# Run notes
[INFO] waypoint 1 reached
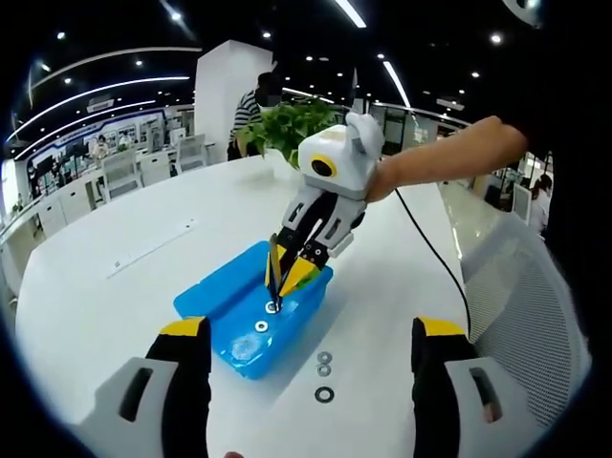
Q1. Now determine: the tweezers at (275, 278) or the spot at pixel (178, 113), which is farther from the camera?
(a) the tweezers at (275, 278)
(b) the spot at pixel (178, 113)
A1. (b) the spot at pixel (178, 113)

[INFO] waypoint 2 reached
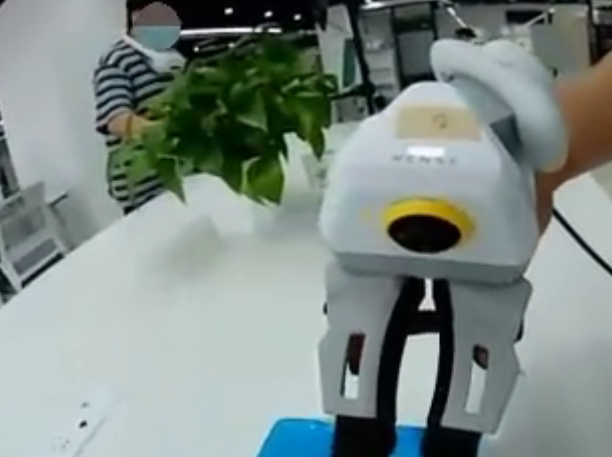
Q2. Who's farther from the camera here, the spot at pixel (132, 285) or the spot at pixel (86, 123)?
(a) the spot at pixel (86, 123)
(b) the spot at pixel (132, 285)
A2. (a) the spot at pixel (86, 123)

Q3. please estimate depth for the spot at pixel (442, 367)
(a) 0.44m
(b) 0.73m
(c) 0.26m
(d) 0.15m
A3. (d) 0.15m

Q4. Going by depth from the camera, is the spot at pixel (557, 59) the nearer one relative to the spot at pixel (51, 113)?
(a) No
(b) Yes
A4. (a) No

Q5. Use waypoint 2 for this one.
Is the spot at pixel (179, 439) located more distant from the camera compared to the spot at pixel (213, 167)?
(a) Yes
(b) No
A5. (b) No

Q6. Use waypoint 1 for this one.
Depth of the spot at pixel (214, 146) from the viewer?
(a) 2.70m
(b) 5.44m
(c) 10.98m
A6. (a) 2.70m

